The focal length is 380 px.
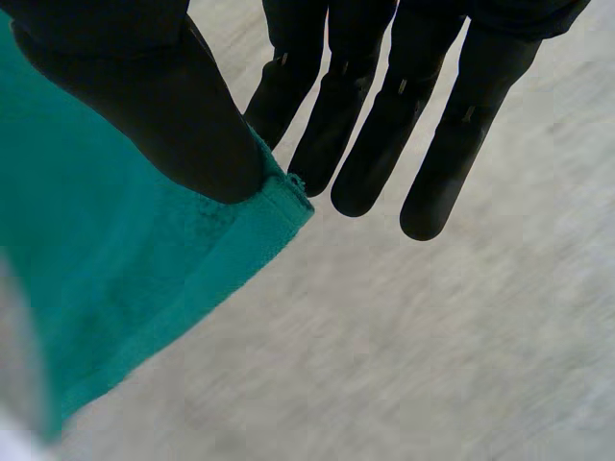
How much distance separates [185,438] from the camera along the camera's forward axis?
545 mm

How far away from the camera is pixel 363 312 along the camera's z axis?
559 millimetres

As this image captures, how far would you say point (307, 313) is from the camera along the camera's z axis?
1.836ft

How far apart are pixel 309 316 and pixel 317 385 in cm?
10.1

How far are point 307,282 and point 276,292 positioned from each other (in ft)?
0.161

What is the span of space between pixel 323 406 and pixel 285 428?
0.063 meters

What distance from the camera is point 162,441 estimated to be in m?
0.544

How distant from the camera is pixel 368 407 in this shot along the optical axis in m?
0.551

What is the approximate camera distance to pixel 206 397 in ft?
1.807

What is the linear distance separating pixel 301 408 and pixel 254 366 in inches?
3.63

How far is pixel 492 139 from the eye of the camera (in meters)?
0.567

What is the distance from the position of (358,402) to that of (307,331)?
0.417 ft

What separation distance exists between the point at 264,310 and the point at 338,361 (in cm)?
13.2

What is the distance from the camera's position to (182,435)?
546mm

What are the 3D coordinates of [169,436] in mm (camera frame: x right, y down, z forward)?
(-195, 304, 545)

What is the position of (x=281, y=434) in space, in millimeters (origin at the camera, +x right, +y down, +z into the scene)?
(-34, 302, 548)

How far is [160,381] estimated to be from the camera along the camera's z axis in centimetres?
55.2

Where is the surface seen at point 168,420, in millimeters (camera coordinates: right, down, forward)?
(-197, 281, 547)
